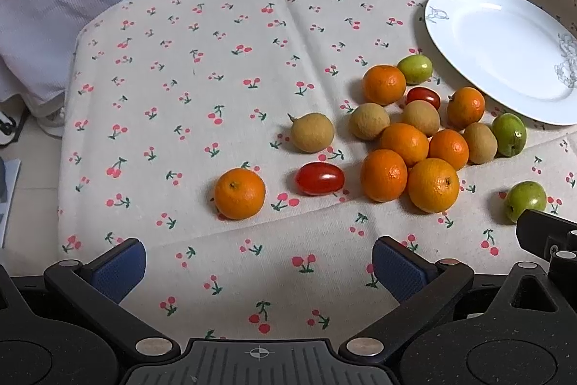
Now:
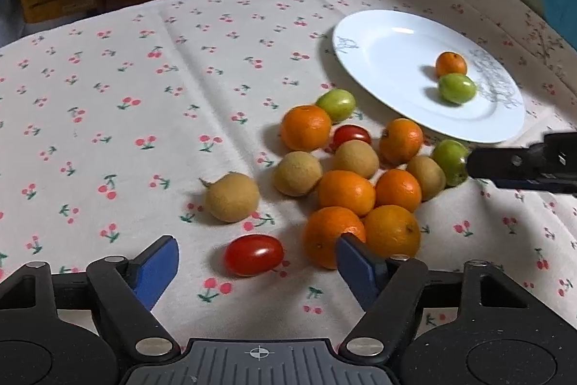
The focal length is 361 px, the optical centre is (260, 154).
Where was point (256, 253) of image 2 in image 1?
[321, 178]
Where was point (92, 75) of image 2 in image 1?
[212, 24]
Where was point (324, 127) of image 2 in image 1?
[398, 86]
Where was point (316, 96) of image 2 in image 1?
[399, 59]
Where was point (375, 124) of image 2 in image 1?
[448, 89]
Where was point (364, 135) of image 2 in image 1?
[434, 97]
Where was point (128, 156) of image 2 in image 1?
[235, 92]
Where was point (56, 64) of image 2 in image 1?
[181, 12]
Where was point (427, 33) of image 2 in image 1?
[521, 12]
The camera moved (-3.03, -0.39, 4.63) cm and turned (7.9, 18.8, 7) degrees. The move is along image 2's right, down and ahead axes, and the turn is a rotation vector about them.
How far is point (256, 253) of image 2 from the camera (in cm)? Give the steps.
Match in image 1: (321, 178)
Lens distortion: small
With the camera's turn undone = (321, 178) rotated by (-7.9, -18.8, -7) degrees = (207, 229)
Parallax in x = 207 - 256 = -49 px
Pixels from centre = 207 - 260 = -53 px
Depth = (focal length * move right - pixels from centre * move ahead) / parallax = (361 * (-3.03) - (-53) * 4.63) / (-49) = (-1093.83 - (-245.39)) / (-49) = -848.44 / (-49) = 17.3 cm
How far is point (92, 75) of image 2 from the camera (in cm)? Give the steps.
Match in image 1: (212, 24)
Lens distortion: too large to triangulate
Estimated depth: about 27.8 cm
